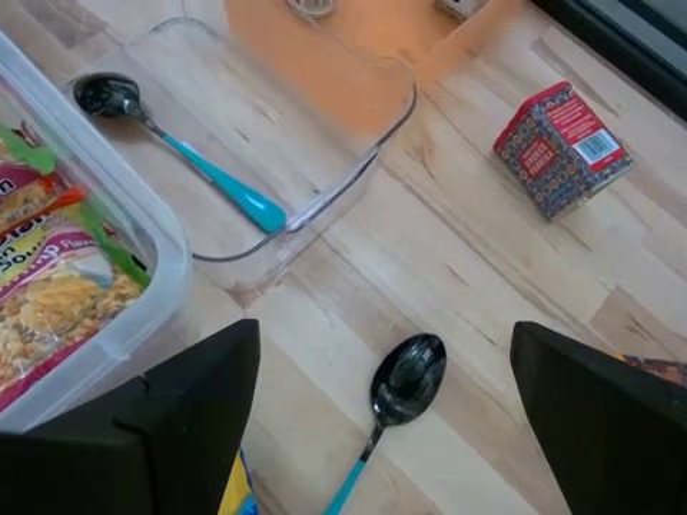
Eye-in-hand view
Between the spot at pixel (x=202, y=465) and the spot at pixel (x=299, y=404), the nearer to the camera turns out to be the spot at pixel (x=202, y=465).
The camera depth at the spot at pixel (x=271, y=489) is 0.29 metres.
Comparing the spot at pixel (x=673, y=262) with the spot at pixel (x=33, y=100), the nearer to the camera is the spot at pixel (x=33, y=100).
The estimated depth of the spot at pixel (x=374, y=123) from the camera is 0.39 metres.
From the spot at pixel (x=33, y=100) to the spot at pixel (x=673, y=262) it is 0.45 metres.
Relative to the camera, the spot at pixel (x=140, y=115) sits at a depth of 0.35 metres.
The 3D distance between the spot at pixel (x=299, y=404) and the spot at pixel (x=140, y=115) comes to 0.25 metres.
